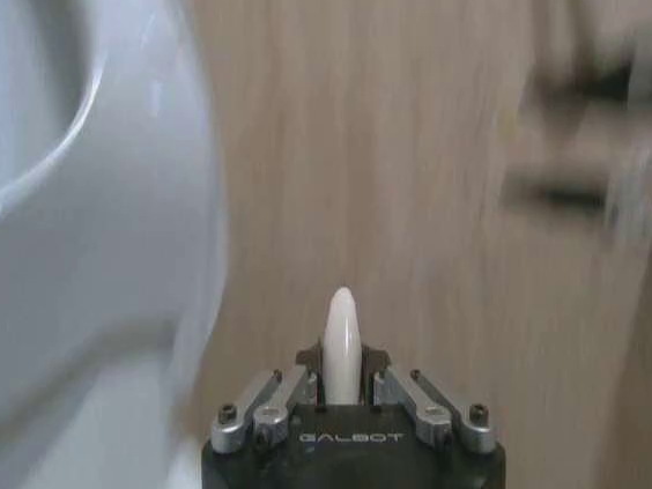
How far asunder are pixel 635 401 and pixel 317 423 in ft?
1.316

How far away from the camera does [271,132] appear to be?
58.8 cm

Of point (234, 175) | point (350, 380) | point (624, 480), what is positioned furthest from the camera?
point (234, 175)

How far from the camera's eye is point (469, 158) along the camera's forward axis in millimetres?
466

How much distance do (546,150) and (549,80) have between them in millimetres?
66

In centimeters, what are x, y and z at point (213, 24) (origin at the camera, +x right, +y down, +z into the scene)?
(-20.4, -29.5, 66.9)

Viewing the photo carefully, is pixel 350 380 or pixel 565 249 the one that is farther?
pixel 565 249

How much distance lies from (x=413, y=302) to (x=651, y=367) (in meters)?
0.241

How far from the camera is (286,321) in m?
0.532

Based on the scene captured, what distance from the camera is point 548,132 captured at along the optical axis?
43.5 cm

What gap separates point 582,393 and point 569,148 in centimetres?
20.4

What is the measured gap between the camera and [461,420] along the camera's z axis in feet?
0.400

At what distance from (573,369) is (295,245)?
35.8cm

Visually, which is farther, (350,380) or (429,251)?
(429,251)

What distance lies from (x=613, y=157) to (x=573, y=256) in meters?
0.092

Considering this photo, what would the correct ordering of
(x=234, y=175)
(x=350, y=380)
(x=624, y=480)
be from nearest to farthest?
(x=350, y=380)
(x=624, y=480)
(x=234, y=175)

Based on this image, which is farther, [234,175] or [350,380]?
[234,175]

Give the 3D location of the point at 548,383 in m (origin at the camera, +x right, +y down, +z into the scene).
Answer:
(0.240, 0.113, 0.400)

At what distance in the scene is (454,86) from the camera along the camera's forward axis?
19.15 inches

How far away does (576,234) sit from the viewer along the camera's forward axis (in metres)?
0.410

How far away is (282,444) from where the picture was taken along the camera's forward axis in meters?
0.121

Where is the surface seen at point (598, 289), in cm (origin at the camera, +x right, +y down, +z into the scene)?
(29.0, 3.6, 39.4)

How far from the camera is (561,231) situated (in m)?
0.415
